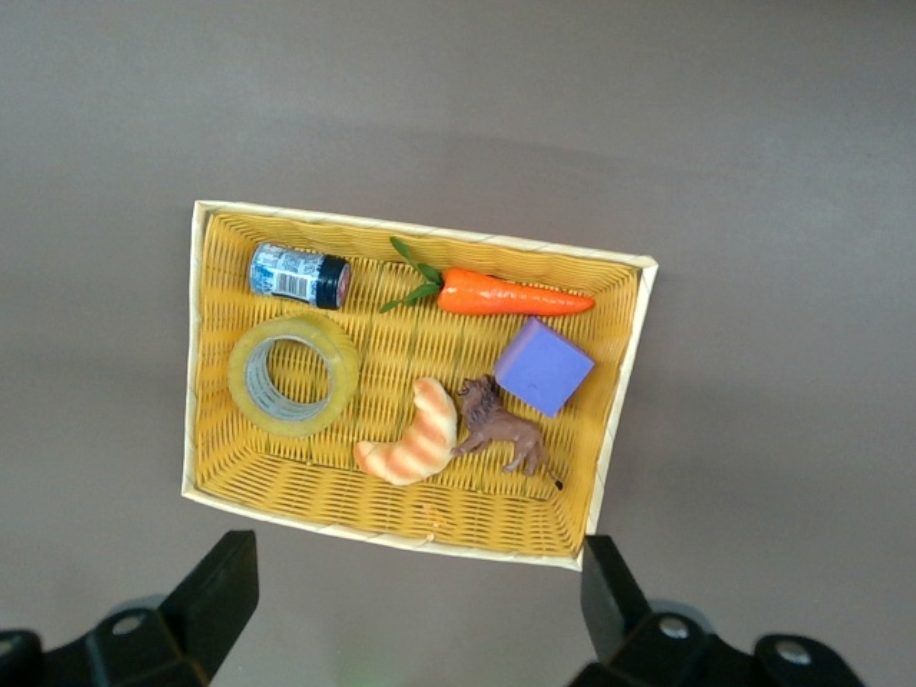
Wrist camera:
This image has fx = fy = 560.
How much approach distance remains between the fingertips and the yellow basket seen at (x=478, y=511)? 36.8 cm or so.
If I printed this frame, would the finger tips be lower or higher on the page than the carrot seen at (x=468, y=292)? The finger tips are lower in the frame.
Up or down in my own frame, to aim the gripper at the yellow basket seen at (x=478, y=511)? You'd move down.
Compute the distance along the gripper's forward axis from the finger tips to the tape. Approximately 35.8 cm.
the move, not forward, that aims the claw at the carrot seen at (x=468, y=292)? Approximately 2.0 cm right and 6.8 cm up.
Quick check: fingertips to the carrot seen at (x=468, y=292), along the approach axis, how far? 33.8 cm ahead.
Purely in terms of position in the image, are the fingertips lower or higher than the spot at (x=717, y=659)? In the image, the fingertips appear higher than the spot at (x=717, y=659).
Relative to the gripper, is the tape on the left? Yes
